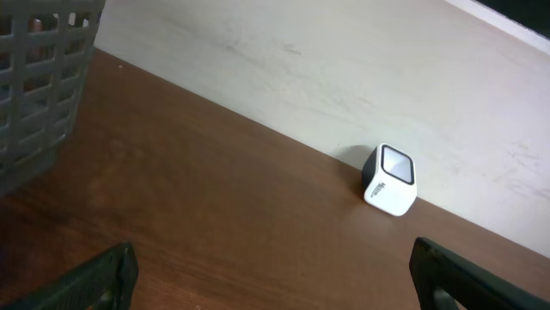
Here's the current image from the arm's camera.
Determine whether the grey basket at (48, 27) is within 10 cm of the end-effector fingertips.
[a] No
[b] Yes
a
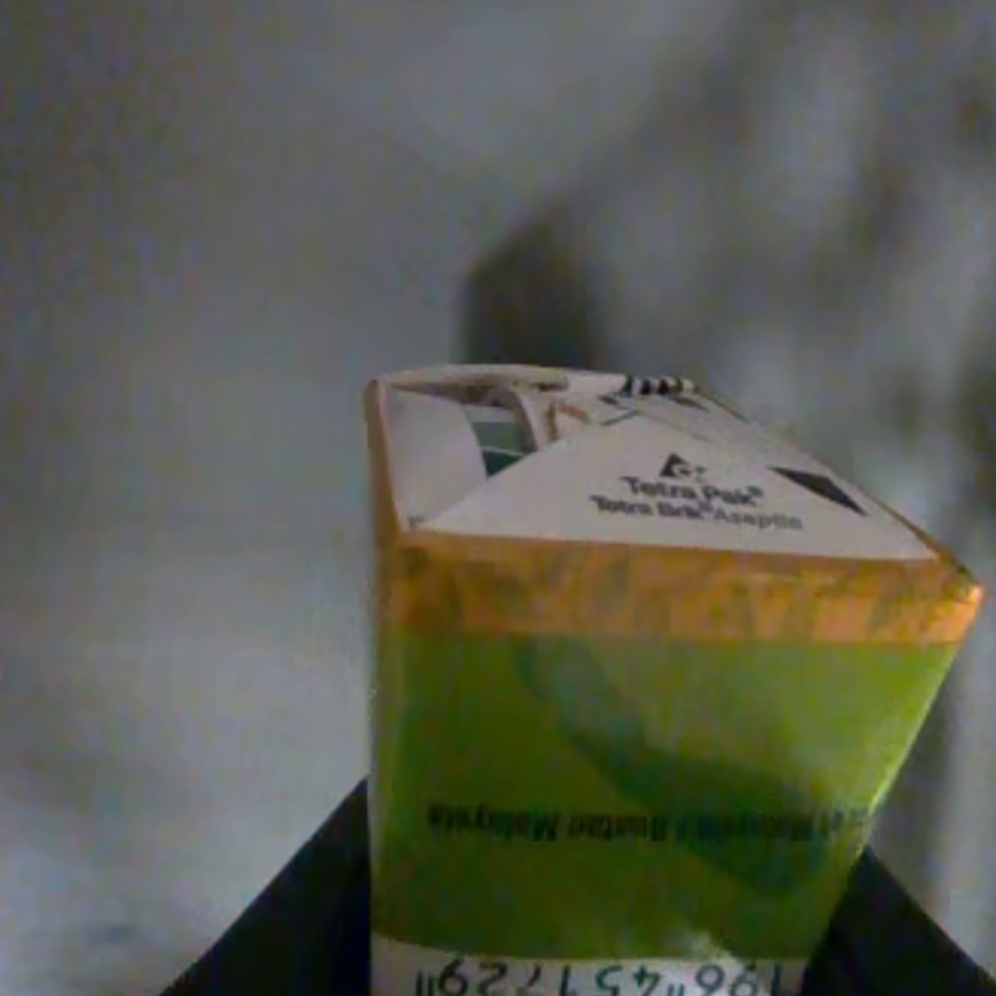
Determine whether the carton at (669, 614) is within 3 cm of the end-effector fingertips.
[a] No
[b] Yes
a
